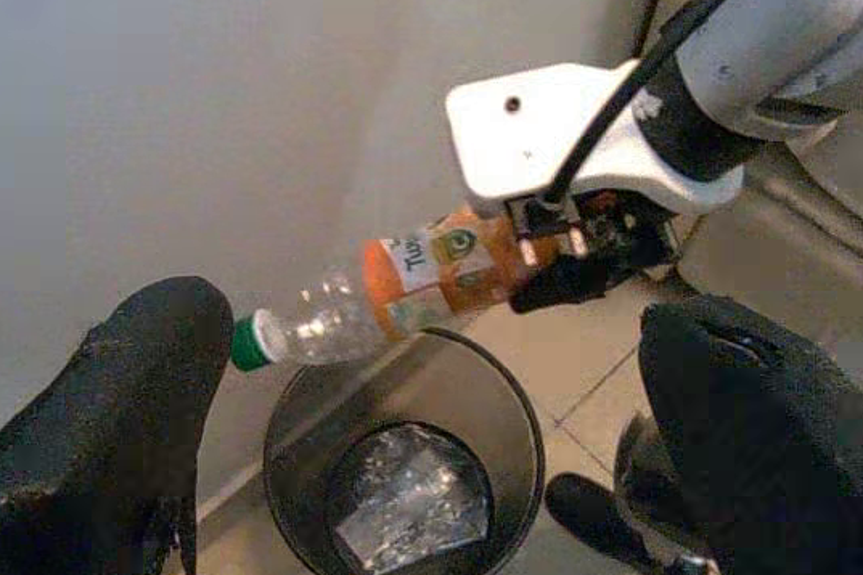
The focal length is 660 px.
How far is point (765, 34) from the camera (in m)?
0.17
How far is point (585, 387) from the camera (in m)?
0.85
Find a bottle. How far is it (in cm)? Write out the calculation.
Position in the image: (458, 265)
Edge pixels: (370, 242), (407, 334)
Span in pixels = sqrt((407 - 370)^2 + (334 - 242)^2) = 99 px
True span ≈ 4.6 cm
Depth = focal length * true span / span in pixels = 660 * 4.6 / 99 = 30.7 cm
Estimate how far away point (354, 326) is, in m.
0.30
